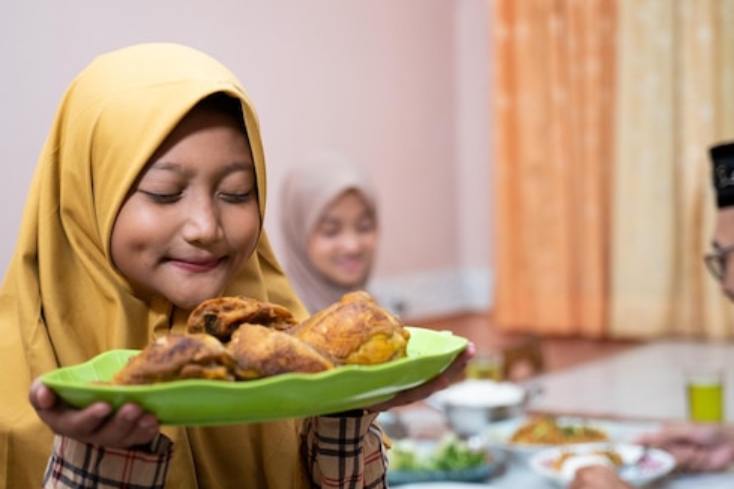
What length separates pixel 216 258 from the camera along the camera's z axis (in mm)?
1197

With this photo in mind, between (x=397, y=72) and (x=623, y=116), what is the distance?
913 millimetres

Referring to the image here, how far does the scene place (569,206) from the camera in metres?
4.40

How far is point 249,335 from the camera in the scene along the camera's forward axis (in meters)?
1.01

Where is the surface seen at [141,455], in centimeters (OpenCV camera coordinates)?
(-21, 20, 103)

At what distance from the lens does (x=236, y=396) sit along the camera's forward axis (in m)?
0.92

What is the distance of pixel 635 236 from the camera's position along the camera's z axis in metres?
4.22

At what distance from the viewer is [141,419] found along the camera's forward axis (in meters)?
0.94

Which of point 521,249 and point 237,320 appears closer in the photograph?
point 237,320

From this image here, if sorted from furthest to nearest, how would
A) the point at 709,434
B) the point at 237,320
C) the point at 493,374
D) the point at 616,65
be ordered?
1. the point at 616,65
2. the point at 493,374
3. the point at 709,434
4. the point at 237,320

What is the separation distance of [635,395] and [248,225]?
7.05 ft

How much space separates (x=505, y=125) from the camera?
4.53 meters

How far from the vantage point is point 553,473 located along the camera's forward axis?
7.15 ft

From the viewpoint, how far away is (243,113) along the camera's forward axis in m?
1.21

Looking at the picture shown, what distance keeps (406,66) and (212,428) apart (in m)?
3.35

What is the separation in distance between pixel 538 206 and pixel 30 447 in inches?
136

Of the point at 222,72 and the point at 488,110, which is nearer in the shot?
the point at 222,72

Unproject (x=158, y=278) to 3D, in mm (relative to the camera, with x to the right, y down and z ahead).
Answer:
(-225, 36, 1187)

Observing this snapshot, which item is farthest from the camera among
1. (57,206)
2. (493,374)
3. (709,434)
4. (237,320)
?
(493,374)

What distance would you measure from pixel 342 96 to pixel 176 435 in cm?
301

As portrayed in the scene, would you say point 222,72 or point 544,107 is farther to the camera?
point 544,107

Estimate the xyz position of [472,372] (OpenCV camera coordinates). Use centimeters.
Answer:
(30, 36, 311)

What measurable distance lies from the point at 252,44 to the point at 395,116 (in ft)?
2.97
